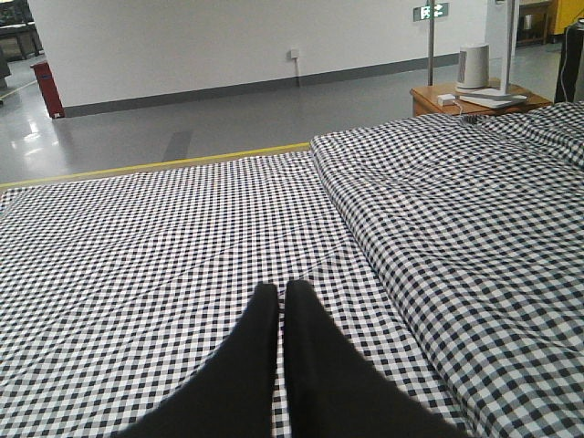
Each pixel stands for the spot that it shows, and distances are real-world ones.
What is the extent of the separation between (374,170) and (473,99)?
871 mm

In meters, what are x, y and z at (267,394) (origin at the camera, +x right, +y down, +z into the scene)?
(-0.002, 0.031, 0.073)

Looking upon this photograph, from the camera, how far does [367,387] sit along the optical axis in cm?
7.2

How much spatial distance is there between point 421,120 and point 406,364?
3.036ft

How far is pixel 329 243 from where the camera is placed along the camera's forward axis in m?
1.00

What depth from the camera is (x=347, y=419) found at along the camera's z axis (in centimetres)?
6.2

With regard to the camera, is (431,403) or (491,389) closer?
(491,389)

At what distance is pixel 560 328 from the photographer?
1.931ft

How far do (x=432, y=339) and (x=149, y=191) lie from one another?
3.338ft

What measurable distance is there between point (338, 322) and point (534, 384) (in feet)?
1.04

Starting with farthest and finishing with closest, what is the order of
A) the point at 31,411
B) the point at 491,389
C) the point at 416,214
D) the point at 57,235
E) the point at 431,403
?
the point at 57,235 → the point at 416,214 → the point at 31,411 → the point at 431,403 → the point at 491,389

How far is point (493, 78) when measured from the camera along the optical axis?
2.07 metres

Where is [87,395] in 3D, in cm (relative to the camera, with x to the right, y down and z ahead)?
(-29.4, 29.5, 69.3)

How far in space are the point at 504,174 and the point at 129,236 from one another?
898 mm

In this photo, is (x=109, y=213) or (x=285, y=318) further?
(x=109, y=213)

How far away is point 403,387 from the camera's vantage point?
63.8 centimetres

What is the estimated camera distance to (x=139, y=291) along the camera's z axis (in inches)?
36.52

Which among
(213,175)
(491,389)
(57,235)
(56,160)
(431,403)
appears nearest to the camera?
(491,389)

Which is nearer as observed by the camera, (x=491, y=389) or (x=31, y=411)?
(x=491, y=389)

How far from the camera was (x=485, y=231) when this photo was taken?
0.81 metres

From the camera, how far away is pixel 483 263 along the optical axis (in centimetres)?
73.7

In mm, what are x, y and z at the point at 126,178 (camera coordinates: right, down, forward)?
(-525, -77, 1540)

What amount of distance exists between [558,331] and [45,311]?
887 mm
